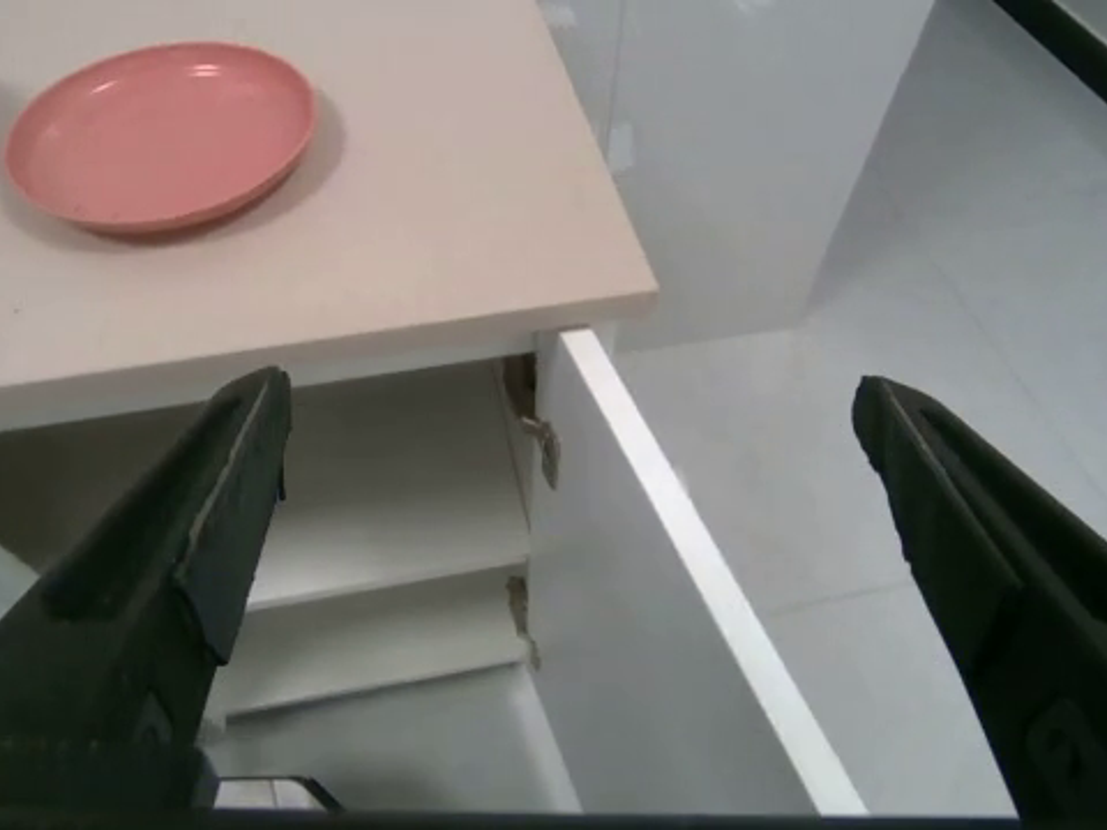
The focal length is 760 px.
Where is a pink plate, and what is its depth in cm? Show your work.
Position in the image: (164, 137)
Edge pixels: (7, 169), (314, 108)
Size in pixels = sqrt((314 - 7)**2 + (169 - 108)**2) = 313 px
Actual size ~ 16.7 cm
Distance = focal length * actual size / size in pixels = 760 * 16.7 / 313 = 40.5 cm
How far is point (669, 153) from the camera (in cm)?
105.2
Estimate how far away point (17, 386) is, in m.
0.34
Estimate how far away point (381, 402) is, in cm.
78.1
